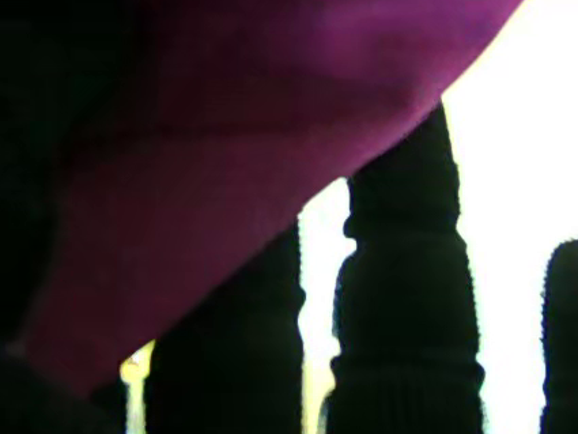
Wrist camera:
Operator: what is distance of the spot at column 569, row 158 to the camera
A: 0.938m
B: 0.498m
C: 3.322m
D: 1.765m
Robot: B
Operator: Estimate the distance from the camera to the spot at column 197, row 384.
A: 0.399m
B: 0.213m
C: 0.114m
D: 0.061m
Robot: C
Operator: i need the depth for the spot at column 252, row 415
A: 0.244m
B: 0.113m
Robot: B
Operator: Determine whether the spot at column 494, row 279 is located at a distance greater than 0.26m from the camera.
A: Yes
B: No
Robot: A
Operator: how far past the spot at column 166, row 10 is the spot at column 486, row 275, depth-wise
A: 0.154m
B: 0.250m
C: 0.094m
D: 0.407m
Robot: D
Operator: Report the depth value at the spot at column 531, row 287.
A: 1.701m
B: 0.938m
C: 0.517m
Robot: C
